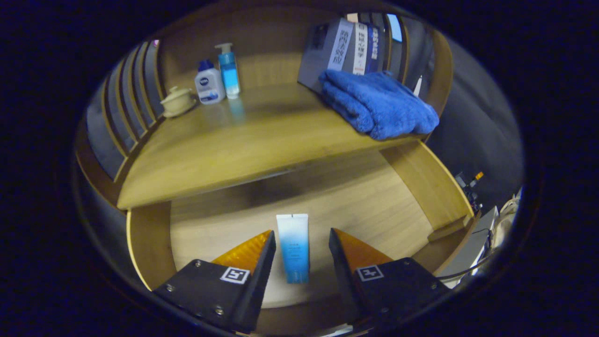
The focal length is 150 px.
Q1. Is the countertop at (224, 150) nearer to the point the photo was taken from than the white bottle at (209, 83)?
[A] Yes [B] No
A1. A

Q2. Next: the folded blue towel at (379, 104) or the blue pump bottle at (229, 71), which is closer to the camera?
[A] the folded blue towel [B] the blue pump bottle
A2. A

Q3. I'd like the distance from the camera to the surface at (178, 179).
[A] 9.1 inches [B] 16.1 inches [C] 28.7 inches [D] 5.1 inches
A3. D

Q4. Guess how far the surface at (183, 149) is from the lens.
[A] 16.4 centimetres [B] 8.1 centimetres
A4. A

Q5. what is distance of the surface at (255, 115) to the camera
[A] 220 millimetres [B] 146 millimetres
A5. A

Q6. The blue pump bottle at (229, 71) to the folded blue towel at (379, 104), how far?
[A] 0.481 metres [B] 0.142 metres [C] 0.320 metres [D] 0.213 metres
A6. C

